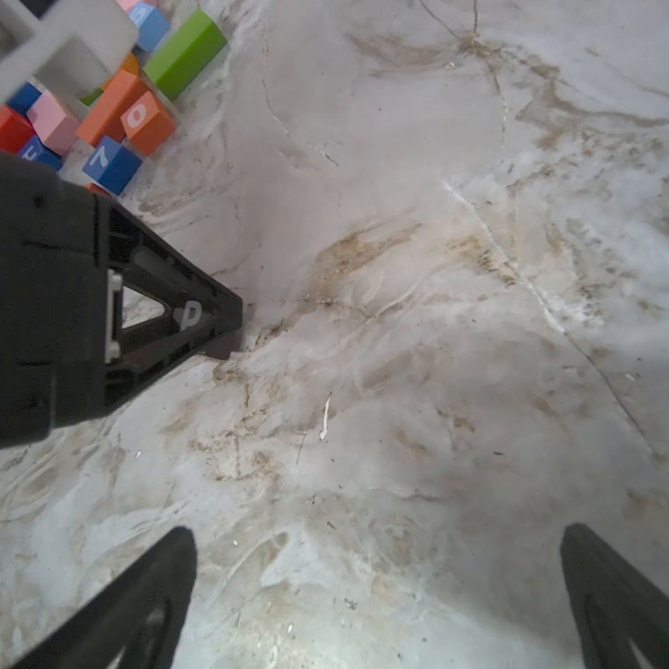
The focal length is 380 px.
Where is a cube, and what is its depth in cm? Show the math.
Location: (148, 121)
Edge pixels: (129, 140), (164, 108)
Apparent span = sqrt((164 - 129)^2 + (140 - 108)^2) = 47 px
Actual span: about 3.2 cm
Depth = focal length * actual span / apparent span = 380 * 3.2 / 47 = 25.9 cm
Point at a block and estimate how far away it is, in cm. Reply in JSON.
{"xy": [195, 43], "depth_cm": 26.7}
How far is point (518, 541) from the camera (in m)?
0.130
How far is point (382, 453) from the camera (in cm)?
15.4
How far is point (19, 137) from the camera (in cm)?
31.2
